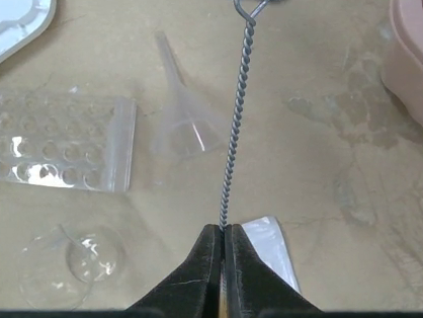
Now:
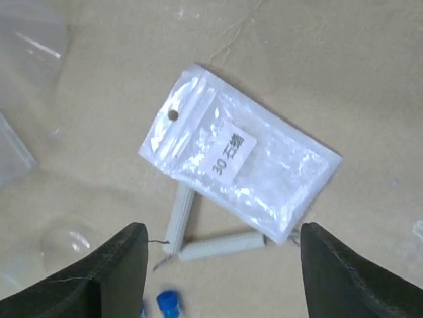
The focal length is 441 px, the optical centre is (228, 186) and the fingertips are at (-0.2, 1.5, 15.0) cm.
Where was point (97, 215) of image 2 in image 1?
[139, 249]
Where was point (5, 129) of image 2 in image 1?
[127, 156]
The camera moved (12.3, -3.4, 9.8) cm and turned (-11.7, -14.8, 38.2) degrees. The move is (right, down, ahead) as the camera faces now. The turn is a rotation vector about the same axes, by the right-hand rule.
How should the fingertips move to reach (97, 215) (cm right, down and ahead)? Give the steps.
Match in image 1: (139, 249)
Lens distortion: small
Without the rotation = (139, 249) rotated by (11.7, 14.8, -38.2) degrees = (274, 168)
Disparity in x = 274 - 97 = 177 px
Pixels from centre = 274 - 228 = 46 px
Depth = (focal length * move right - pixels from centre * move ahead) / disparity = (441 * 12.3 - 46 * 9.8) / 177 = (5424.3 - 450.8) / 177 = 4973.5 / 177 = 28.1 cm
Right of the camera = (x - centre x) * depth / focal length = (97 - 228) * 28.1 / 441 = -8.3 cm
Down from the camera = (y - centre y) * depth / focal length = (215 - 186) * 28.1 / 441 = 1.8 cm
From the fingertips = (right, down, depth) - fingertips = (-8.3, 1.8, 28.1) - (-0.2, 1.5, 15.0) = (-8.1, 0.3, 13.1) cm
Between the fingers? no
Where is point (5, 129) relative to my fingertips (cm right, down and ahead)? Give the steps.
Match in image 1: (127, 156)
Lens distortion: small
Without the rotation = (127, 156) rotated by (11.7, 14.8, -38.2) degrees = (208, 104)
Disparity in x = 208 - 5 = 203 px
Pixels from centre = 208 - 228 = -20 px
Depth = (focal length * move right - pixels from centre * move ahead) / disparity = (441 * 12.3 - (-20) * 9.8) / 203 = (5424.3 - (-196)) / 203 = 5620.3 / 203 = 27.7 cm
Right of the camera = (x - centre x) * depth / focal length = (5 - 228) * 27.7 / 441 = -14.0 cm
Down from the camera = (y - centre y) * depth / focal length = (129 - 186) * 27.7 / 441 = -3.6 cm
From the fingertips = (right, down, depth) - fingertips = (-14.0, -3.6, 27.7) - (-0.2, 1.5, 15.0) = (-13.8, -5.1, 12.7) cm
Between the fingers? no
